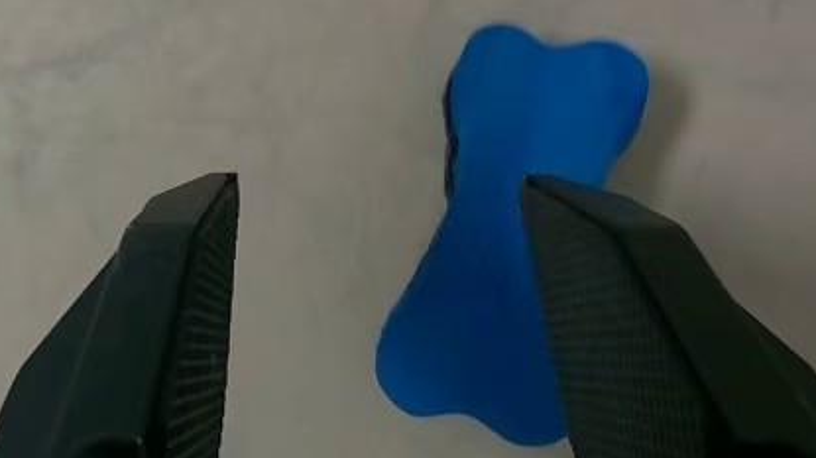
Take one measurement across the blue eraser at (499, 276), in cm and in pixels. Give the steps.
Actual size ~ 7.0 cm
Edges: (466, 412), (555, 46)
Apparent size = sqrt((555 - 466)**2 + (412 - 46)**2) = 377 px
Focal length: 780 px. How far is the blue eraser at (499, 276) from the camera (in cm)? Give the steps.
Depth = focal length * actual size / apparent size = 780 * 7.0 / 377 = 14.5 cm
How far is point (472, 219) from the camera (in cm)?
14.3
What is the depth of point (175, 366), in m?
0.065
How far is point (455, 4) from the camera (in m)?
0.171
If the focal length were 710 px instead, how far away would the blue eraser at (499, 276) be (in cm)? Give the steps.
Depth = focal length * actual size / apparent size = 710 * 7.0 / 377 = 13.2 cm
